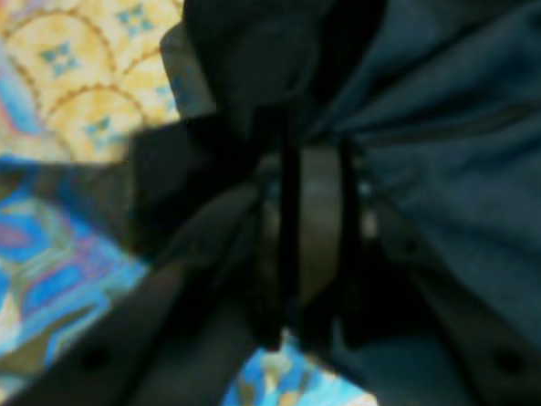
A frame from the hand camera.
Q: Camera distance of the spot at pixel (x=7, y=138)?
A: The spot at pixel (x=7, y=138) lies at roughly 17.9 cm from the camera.
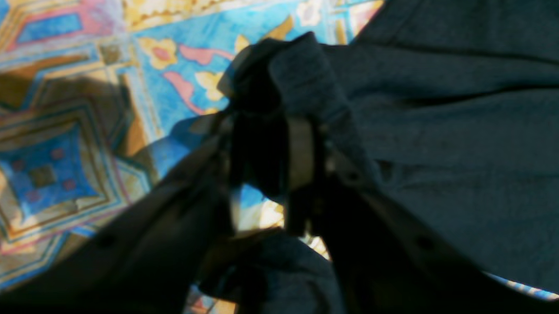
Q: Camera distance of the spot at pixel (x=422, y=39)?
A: The spot at pixel (x=422, y=39) lies at roughly 14.3 cm from the camera.
